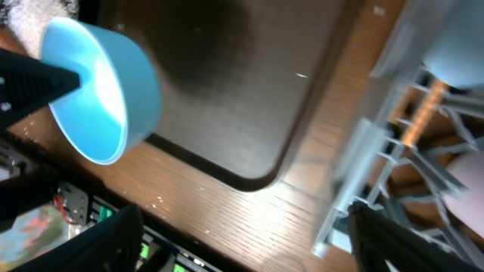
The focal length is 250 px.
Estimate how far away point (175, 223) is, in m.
0.370
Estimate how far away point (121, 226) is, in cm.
7.9
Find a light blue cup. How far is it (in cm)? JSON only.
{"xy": [107, 114], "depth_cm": 25.7}
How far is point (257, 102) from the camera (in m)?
0.281
